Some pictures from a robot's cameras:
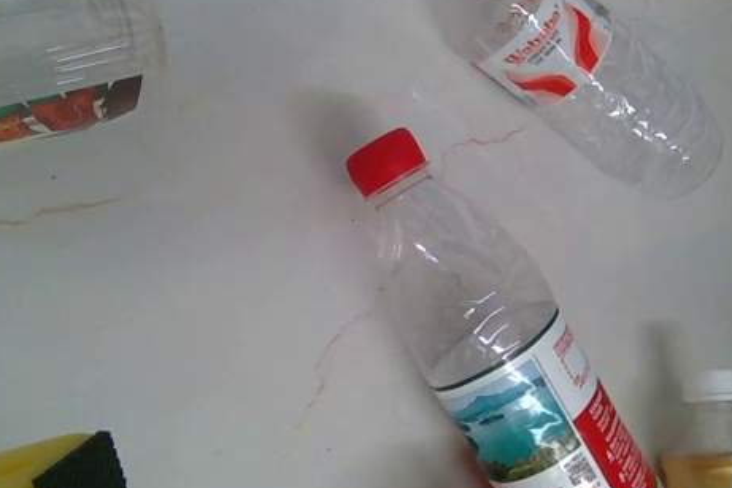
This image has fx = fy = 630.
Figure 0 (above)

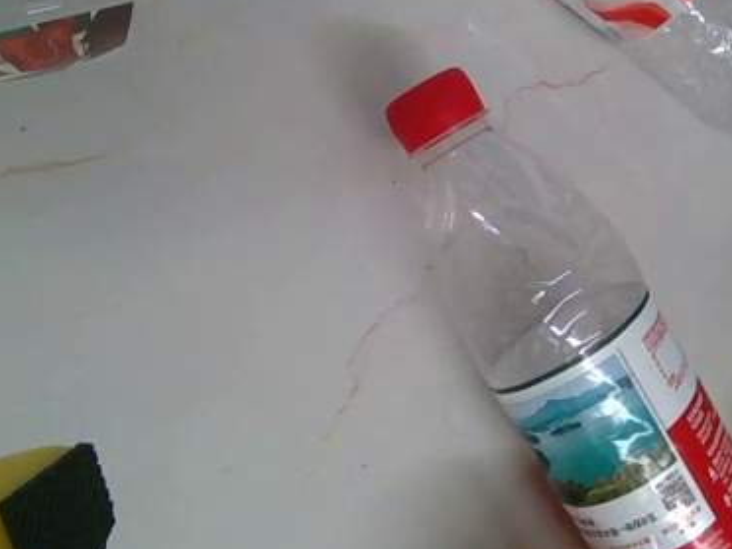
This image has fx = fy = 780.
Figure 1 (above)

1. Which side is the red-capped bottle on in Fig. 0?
right
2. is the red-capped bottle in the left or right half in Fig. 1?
right
